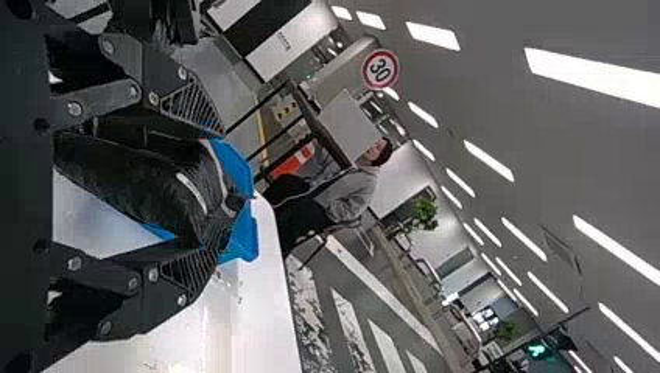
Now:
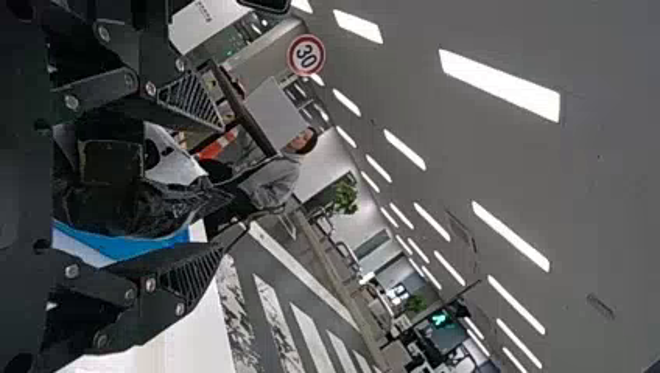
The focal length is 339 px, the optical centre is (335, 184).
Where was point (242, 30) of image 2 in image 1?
[318, 54]
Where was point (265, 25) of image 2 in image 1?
[340, 47]
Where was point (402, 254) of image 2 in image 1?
[489, 274]
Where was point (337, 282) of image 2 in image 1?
[417, 301]
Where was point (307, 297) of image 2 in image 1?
[386, 315]
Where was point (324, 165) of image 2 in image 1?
[401, 180]
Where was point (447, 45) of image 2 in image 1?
[534, 42]
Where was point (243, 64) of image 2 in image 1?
[320, 84]
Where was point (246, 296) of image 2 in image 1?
[324, 309]
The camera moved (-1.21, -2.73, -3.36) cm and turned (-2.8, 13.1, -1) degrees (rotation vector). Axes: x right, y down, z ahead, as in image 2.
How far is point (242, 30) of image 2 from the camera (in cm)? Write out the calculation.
In image 1: (318, 54)
Lens distortion: small
Without the rotation = (318, 54) rotated by (2.8, -13.1, 1) degrees = (239, 28)
Disparity in x = 239 - 242 = -3 px, too small to triangulate
Depth: about 690.3 cm
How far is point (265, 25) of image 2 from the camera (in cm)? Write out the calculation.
In image 1: (340, 47)
Lens distortion: small
Without the rotation = (340, 47) rotated by (2.8, -13.1, 1) degrees = (263, 23)
Disparity in x = 263 - 265 = -2 px, too small to triangulate
Depth: about 706.4 cm
